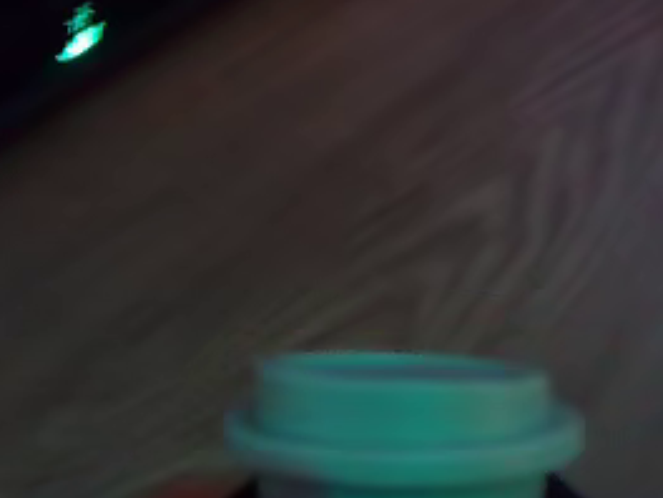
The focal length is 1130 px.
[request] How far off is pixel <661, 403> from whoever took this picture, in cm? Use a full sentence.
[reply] Pixel <661, 403> sits 34.0cm from the camera.
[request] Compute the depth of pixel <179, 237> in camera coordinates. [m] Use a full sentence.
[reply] The range from the camera to pixel <179, 237> is 0.360m.
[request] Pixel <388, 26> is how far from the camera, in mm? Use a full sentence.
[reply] Pixel <388, 26> lies at roughly 418mm from the camera.
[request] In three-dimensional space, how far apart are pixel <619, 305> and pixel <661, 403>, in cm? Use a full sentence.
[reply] Measured in 3D, the distance from pixel <619, 305> to pixel <661, 403> is 3.5cm.
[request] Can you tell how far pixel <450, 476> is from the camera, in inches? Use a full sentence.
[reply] From the viewpoint of this photo, pixel <450, 476> is 3.9in away.
